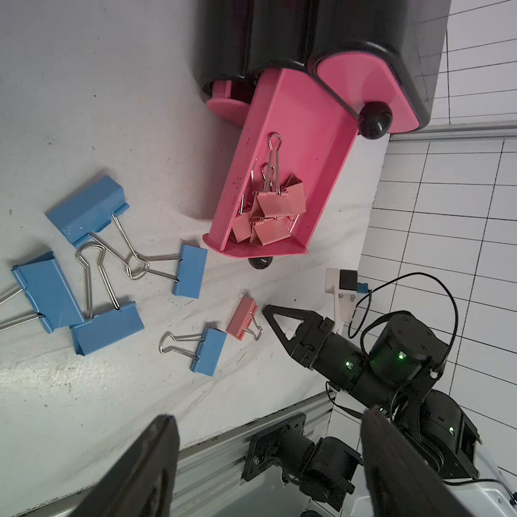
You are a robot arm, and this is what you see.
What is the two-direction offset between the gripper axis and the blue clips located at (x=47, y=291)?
Move 5.9 inches to the left and 0.9 inches down.
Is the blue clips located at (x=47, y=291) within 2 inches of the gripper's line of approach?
no
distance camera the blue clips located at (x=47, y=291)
8.0 inches, roughly.
